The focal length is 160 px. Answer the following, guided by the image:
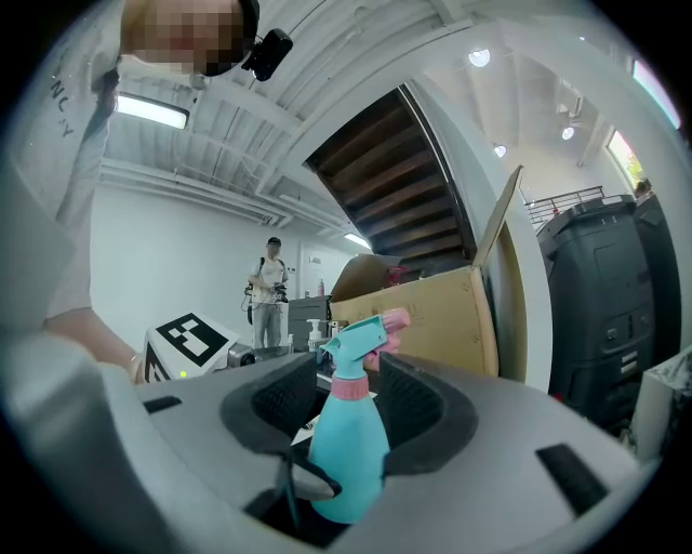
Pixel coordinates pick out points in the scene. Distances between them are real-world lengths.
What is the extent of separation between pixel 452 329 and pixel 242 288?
97.78 inches

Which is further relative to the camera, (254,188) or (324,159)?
(254,188)

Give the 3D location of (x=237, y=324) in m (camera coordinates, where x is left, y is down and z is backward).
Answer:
(1.495, 0.681, -1.964)

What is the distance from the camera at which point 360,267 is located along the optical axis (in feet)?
2.116

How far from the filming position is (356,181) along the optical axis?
178.2 centimetres

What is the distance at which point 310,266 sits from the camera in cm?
309.2

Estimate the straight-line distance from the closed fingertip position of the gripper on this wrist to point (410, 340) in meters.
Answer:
0.375

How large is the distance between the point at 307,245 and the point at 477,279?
3039 mm

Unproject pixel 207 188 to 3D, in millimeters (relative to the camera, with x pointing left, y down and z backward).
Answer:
(1751, -1086, -1550)

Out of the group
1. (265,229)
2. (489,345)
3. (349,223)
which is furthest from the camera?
(349,223)

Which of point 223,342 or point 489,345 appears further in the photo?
point 489,345

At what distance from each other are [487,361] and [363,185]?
77.72 inches

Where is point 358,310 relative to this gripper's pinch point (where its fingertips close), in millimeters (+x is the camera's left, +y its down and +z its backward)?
(-49, 65, -431)

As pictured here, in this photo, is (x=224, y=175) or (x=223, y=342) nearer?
(x=223, y=342)

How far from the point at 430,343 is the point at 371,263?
0.401 meters

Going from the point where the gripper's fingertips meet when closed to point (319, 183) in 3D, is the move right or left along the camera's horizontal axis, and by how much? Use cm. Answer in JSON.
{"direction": "left", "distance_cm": 32.8}

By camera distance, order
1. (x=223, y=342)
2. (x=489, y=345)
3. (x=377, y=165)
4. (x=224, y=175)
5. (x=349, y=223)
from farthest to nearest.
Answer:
(x=349, y=223) > (x=224, y=175) > (x=377, y=165) > (x=489, y=345) > (x=223, y=342)

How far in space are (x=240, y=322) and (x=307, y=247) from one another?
1788 mm

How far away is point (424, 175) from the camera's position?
4.935 feet

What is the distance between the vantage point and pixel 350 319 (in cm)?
56.3

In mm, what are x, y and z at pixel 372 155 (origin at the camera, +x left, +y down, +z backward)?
(-278, -1242, -1465)

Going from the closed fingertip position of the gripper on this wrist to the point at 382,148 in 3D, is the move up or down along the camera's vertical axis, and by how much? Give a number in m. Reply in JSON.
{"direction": "up", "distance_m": 1.323}

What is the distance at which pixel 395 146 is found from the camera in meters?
1.306

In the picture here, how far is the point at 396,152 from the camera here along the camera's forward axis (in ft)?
4.504

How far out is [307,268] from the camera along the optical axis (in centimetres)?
303.0

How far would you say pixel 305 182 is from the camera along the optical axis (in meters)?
1.872

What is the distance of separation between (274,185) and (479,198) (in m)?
2.176
